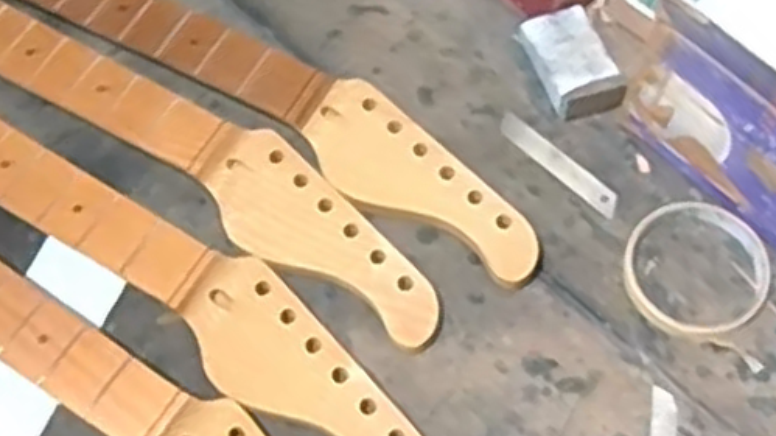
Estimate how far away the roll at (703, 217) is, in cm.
59.6
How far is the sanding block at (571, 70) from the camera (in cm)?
66.2
